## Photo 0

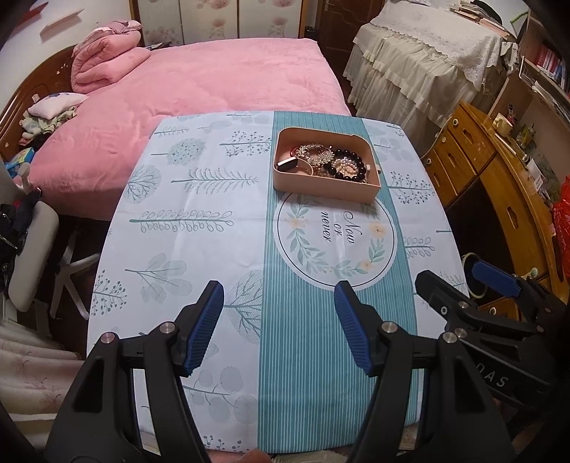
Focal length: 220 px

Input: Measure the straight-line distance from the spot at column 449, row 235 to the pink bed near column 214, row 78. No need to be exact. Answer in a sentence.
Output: The distance separating the spot at column 449, row 235 and the pink bed near column 214, row 78 is roughly 113 cm.
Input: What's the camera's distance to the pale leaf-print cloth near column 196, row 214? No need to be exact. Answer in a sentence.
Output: From the viewpoint of this photo, the pale leaf-print cloth near column 196, row 214 is 33 cm away.
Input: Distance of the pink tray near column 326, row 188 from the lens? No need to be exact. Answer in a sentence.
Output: The pink tray near column 326, row 188 is at a depth of 35 cm.
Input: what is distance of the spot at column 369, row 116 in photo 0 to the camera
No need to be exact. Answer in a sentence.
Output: The spot at column 369, row 116 in photo 0 has a depth from the camera of 141 cm.
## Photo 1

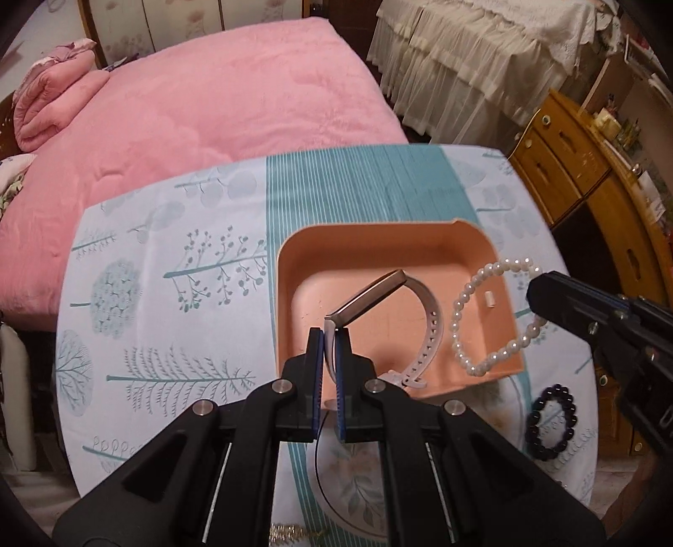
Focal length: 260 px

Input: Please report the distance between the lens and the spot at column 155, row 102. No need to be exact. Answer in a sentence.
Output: The image puts the spot at column 155, row 102 at a depth of 60 cm.
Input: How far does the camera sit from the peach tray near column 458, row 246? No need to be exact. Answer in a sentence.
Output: The peach tray near column 458, row 246 sits 22 cm from the camera.
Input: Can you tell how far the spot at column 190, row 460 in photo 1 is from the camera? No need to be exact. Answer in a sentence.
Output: The distance from the camera to the spot at column 190, row 460 in photo 1 is 4 cm.
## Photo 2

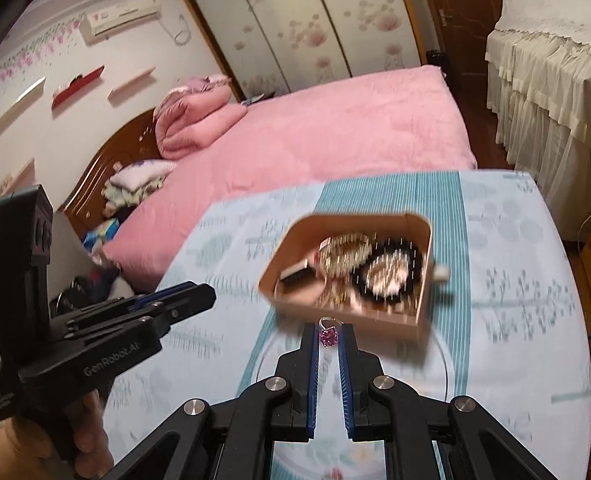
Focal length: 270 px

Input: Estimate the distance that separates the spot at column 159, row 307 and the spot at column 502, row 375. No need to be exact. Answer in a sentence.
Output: The segment joining the spot at column 159, row 307 and the spot at column 502, row 375 has a length of 27 cm.
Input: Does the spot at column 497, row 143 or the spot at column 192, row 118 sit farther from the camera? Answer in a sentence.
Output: Of the spot at column 497, row 143 and the spot at column 192, row 118, the one with the larger depth is the spot at column 192, row 118.
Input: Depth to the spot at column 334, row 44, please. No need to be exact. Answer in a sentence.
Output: From where the picture was taken, the spot at column 334, row 44 is about 203 cm away.
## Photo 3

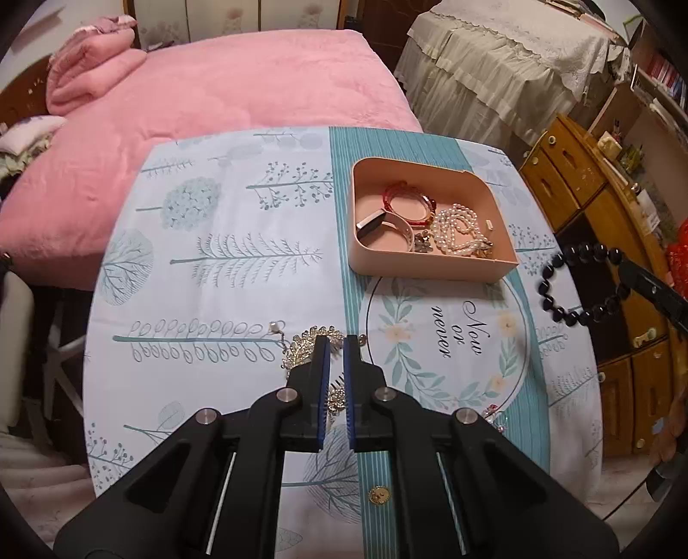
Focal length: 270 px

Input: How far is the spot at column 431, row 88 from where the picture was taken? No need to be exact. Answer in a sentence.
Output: From the viewpoint of this photo, the spot at column 431, row 88 is 127 cm away.
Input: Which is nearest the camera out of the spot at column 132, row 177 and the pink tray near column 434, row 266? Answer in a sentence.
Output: Of the two, the spot at column 132, row 177 and the pink tray near column 434, row 266, the one nearest the camera is the pink tray near column 434, row 266.
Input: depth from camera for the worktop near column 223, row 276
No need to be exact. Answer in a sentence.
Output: Seen from the camera, the worktop near column 223, row 276 lies at a depth of 24 cm.
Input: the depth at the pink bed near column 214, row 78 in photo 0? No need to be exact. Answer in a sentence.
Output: The pink bed near column 214, row 78 in photo 0 appears at a camera distance of 85 cm.
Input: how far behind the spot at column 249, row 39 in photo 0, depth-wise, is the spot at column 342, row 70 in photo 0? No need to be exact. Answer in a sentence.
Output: The depth of the spot at column 342, row 70 in photo 0 exceeds that of the spot at column 249, row 39 in photo 0 by 84 cm.
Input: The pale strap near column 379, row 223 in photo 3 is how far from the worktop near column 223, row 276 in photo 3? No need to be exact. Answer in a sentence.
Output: The pale strap near column 379, row 223 in photo 3 lies at a distance from the worktop near column 223, row 276 in photo 3 of about 17 cm.
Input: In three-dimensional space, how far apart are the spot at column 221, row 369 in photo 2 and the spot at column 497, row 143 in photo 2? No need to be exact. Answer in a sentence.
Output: The distance separating the spot at column 221, row 369 in photo 2 and the spot at column 497, row 143 in photo 2 is roughly 195 cm.
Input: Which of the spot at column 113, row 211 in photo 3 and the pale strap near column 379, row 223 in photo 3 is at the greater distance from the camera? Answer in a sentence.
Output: Comparing the spot at column 113, row 211 in photo 3 with the pale strap near column 379, row 223 in photo 3, the object at greater depth is the spot at column 113, row 211 in photo 3.
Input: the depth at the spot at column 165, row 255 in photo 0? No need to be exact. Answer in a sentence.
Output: The range from the camera to the spot at column 165, row 255 in photo 0 is 30 cm.
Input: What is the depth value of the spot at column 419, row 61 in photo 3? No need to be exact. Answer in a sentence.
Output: The spot at column 419, row 61 in photo 3 has a depth from the camera of 141 cm.
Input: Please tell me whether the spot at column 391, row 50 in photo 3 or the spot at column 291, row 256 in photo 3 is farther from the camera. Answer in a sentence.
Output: Between the spot at column 391, row 50 in photo 3 and the spot at column 291, row 256 in photo 3, the more distant from the lens is the spot at column 391, row 50 in photo 3.
